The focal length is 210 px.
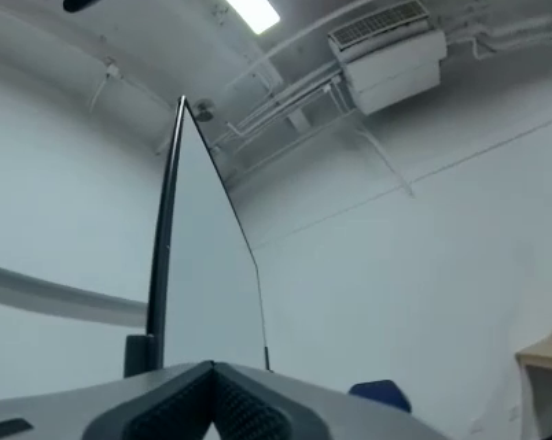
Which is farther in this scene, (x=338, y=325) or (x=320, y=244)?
(x=320, y=244)

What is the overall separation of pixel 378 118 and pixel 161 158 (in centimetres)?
222.6

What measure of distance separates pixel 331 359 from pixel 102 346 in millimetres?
1581

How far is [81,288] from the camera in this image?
745 millimetres

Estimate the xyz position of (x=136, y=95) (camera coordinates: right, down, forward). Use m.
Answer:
(-1.123, -1.166, 1.461)

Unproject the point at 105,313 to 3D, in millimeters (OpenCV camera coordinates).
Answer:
(-1049, 565, 914)

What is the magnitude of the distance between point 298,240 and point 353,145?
3.568 feet

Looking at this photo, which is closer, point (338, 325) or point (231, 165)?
point (338, 325)

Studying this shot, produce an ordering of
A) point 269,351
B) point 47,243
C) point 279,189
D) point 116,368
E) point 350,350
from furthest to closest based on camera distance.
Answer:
1. point 279,189
2. point 269,351
3. point 350,350
4. point 116,368
5. point 47,243

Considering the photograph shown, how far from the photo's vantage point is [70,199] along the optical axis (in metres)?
0.883

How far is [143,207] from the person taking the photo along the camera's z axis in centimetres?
142.7

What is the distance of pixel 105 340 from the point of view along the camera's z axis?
83.0 cm

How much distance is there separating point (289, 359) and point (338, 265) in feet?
2.781

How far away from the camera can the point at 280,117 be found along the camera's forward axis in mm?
2138

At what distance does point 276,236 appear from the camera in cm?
204.3

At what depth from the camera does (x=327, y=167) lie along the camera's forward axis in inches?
83.58

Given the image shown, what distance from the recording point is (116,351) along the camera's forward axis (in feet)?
2.815

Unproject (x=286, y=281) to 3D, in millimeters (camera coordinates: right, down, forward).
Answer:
(103, 531, 1784)

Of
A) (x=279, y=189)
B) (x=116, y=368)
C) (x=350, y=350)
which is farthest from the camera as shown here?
(x=279, y=189)

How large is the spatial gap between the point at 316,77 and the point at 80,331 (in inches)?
109.63

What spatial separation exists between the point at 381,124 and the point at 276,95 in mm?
1040

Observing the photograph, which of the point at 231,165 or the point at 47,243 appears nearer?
the point at 47,243

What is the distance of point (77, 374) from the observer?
0.580 metres
